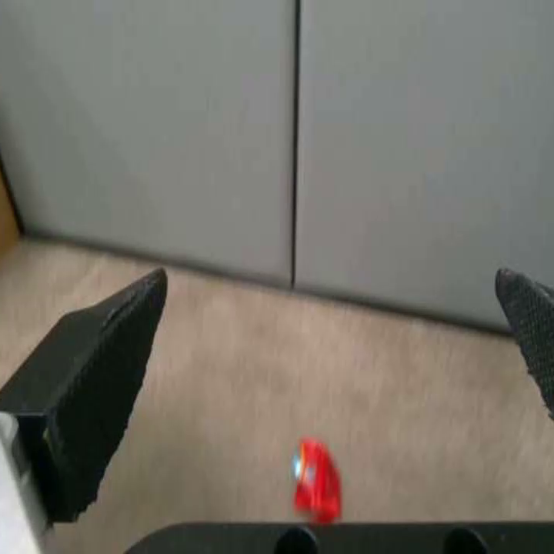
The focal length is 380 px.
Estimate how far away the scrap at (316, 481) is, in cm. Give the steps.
Actual size ~ 5.1 cm
Opposite edges: (296, 481), (341, 481)
Size in pixels = 341 - 296 = 45 px
Distance from the camera = focal length * actual size / size in pixels = 380 * 5.1 / 45 = 43.1 cm
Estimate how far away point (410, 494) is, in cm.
42.1
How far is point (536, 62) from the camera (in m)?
0.409
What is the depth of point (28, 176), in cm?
68.8
